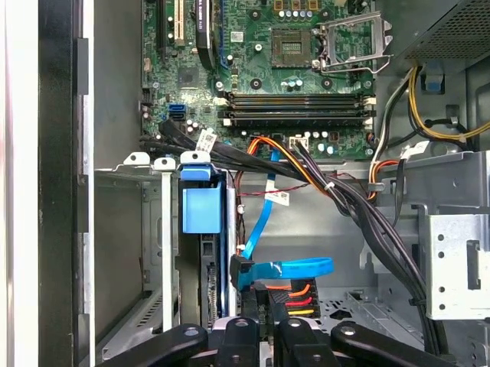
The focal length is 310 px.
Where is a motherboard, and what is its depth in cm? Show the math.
Pixel: (233, 66)
Edges: (142, 80), (373, 80)
Size in pixels = 373 - 142 = 231 px
True size ~ 24.3 cm
Distance = focal length * true size / size in pixels = 310 * 24.3 / 231 = 32.6 cm
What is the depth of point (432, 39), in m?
0.26
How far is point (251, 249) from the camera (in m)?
0.26
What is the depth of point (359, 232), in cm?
33.4
